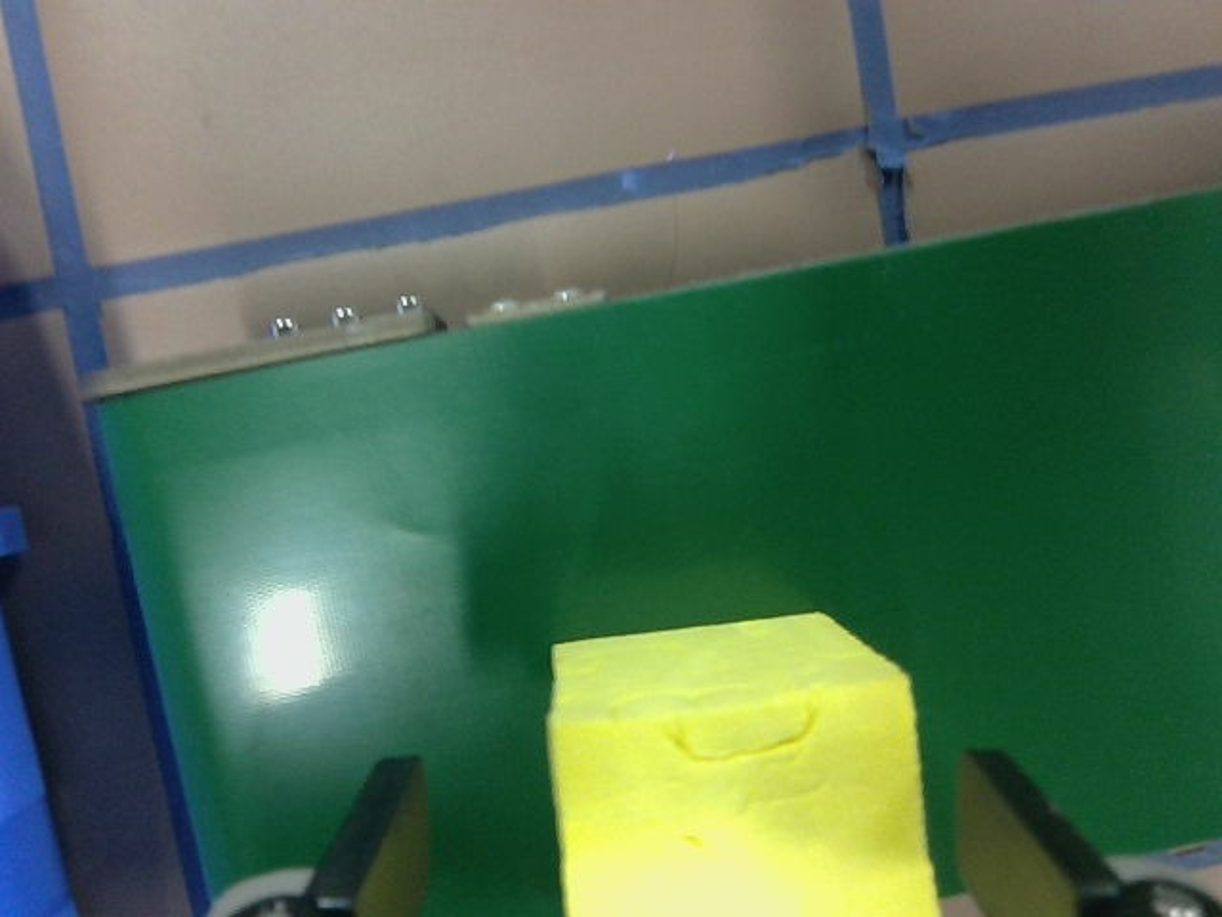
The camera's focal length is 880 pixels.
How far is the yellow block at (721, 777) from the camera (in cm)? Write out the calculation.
Real size ≈ 6.1 cm
Edges: (555, 792), (920, 761)
Size in the image = √((920 - 555)² + (792 - 761)²) = 366 px
Distance = focal length × real size / size in the image = 880 × 6.1 / 366 = 14.7 cm
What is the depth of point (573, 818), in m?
0.145
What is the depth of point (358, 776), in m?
0.198
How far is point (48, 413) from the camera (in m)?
0.263
